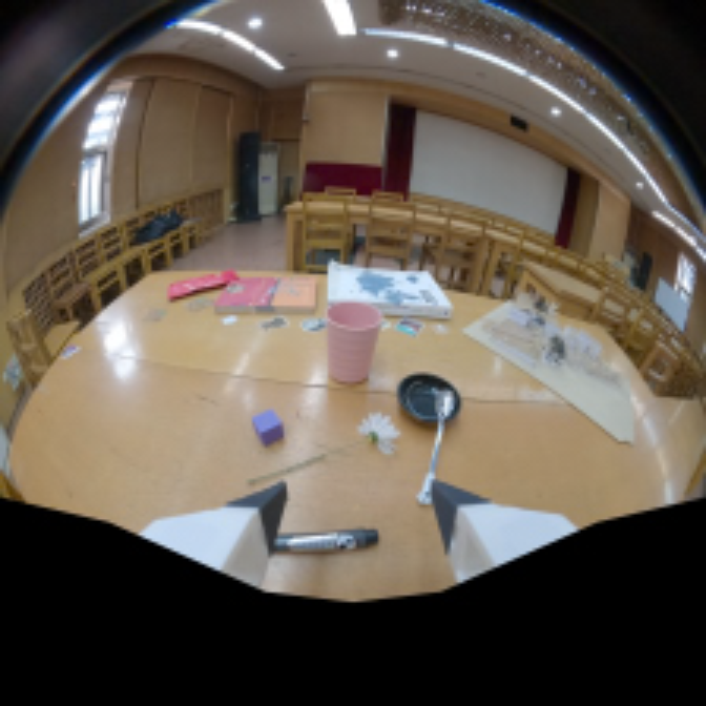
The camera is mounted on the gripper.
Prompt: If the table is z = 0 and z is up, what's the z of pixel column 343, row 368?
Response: 31mm

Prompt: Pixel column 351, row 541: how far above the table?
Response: 19mm

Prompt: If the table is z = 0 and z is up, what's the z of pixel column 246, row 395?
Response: 0mm

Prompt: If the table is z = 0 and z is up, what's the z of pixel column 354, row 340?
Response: 83mm

